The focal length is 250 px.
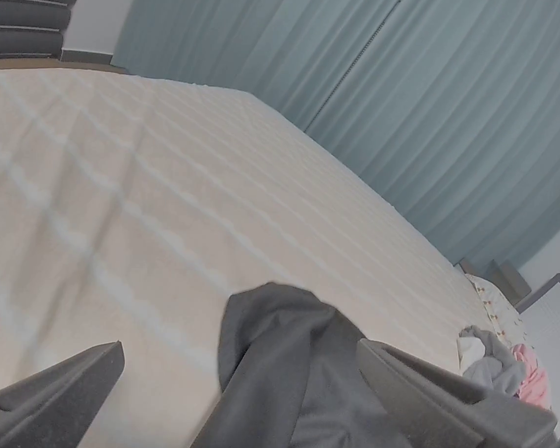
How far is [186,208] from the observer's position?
28.1cm

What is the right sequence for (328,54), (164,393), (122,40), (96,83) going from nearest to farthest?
(164,393), (96,83), (328,54), (122,40)

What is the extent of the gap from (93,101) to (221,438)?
465mm

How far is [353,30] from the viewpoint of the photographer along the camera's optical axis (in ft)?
3.807

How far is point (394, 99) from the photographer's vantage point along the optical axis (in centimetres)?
126.1

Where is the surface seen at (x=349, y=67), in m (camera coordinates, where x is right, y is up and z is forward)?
(0.400, 0.839, 1.250)

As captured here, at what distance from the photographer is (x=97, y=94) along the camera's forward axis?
34.0 cm

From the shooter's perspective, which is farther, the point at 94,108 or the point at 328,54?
the point at 328,54

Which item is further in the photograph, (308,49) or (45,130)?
(308,49)

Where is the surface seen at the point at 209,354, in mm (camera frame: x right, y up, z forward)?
(-53, -102, 180)

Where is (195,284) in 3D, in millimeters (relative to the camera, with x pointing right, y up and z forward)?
(-75, -55, 217)

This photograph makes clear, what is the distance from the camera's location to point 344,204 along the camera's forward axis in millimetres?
686

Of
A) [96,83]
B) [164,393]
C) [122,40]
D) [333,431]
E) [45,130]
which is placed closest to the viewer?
[164,393]

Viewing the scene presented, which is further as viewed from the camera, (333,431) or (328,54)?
(328,54)

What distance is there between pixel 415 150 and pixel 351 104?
437mm

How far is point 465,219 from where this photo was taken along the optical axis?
4.618 feet

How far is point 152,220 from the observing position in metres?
0.237

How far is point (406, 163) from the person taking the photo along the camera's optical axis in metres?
1.379

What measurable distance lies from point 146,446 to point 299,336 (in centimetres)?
14.4

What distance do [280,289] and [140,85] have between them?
540 mm

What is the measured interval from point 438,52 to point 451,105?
28.7 cm

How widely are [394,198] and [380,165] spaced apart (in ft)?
0.718

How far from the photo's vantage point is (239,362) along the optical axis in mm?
182
